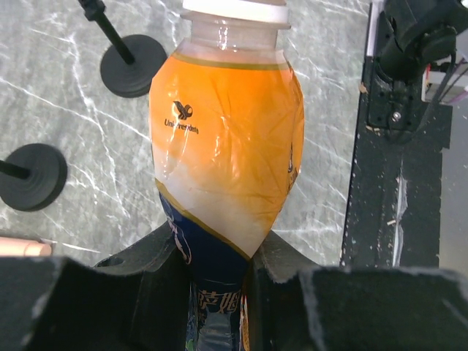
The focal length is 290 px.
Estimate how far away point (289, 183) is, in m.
0.087
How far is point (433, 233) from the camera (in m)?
0.366
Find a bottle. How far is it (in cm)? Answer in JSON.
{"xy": [227, 104], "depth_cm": 7.5}
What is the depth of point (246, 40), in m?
0.076
